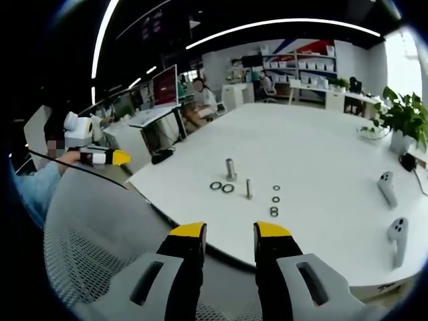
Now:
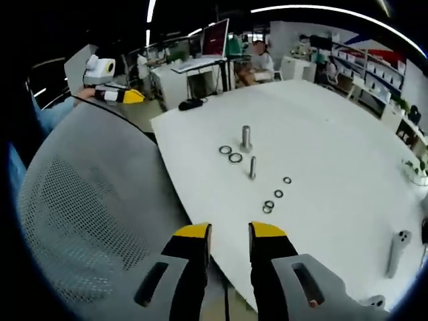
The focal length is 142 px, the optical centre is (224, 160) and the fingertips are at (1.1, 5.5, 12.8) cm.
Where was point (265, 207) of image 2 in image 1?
[272, 212]
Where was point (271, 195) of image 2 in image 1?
[271, 202]
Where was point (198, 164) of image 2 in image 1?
[198, 204]
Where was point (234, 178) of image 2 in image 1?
[233, 204]
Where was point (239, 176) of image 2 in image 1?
[237, 201]
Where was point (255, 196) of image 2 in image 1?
[257, 210]
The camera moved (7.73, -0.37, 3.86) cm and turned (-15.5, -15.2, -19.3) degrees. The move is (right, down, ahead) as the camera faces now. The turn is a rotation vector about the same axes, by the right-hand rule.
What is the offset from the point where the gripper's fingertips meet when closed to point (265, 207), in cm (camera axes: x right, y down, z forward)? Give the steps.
Same point in image 1: (272, 212)
Lens distortion: small
Without the rotation = (272, 212) rotated by (15.5, 15.2, 19.3) degrees = (297, 195)
Shift in x = 297 - 265 = 32 px
Pixels from centre = 297 - 224 = 73 px
Depth = (focal length * move right - pixels from centre * move ahead) / shift = (142 * 7.73 - 73 * 3.86) / 32 = (1097.66 - 281.78) / 32 = 815.88 / 32 = 25.5 cm
Right of the camera: about 8.0 cm
Down from the camera: about 9.0 cm
From the fingertips = (right, down, depth) - fingertips = (8.0, 9.0, 25.5) - (1.1, 5.5, 12.8) = (6.9, 3.5, 12.7) cm
Would closing now pinch that exact spot? no
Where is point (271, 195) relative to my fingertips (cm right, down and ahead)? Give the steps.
Same point in image 1: (271, 202)
Lens distortion: small
Without the rotation = (271, 202) rotated by (15.5, 15.2, 19.3) degrees = (301, 186)
Shift in x = 301 - 271 = 30 px
Pixels from centre = 301 - 224 = 77 px
Depth = (focal length * move right - pixels from centre * move ahead) / shift = (142 * 7.73 - 77 * 3.86) / 30 = (1097.66 - 297.22) / 30 = 800.44 / 30 = 26.7 cm
Right of the camera: about 9.5 cm
Down from the camera: about 7.0 cm
From the fingertips = (right, down, depth) - fingertips = (9.5, 7.0, 26.7) - (1.1, 5.5, 12.8) = (8.4, 1.5, 13.9) cm
Would closing now pinch that exact spot? no
